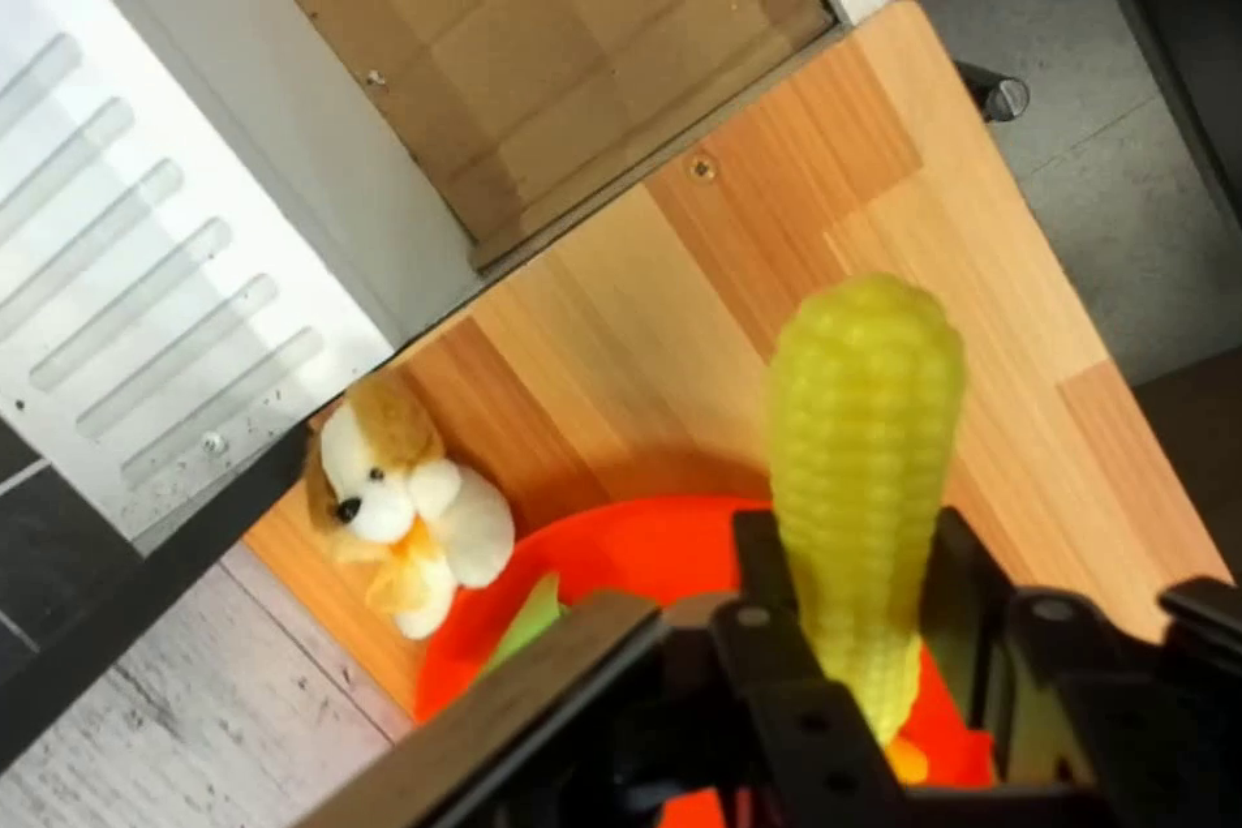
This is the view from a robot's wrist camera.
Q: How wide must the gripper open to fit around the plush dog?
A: Somewhere near 1.6in.
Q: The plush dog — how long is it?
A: Roughly 2.4in.
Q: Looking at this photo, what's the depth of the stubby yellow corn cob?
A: Roughly 5.5in.
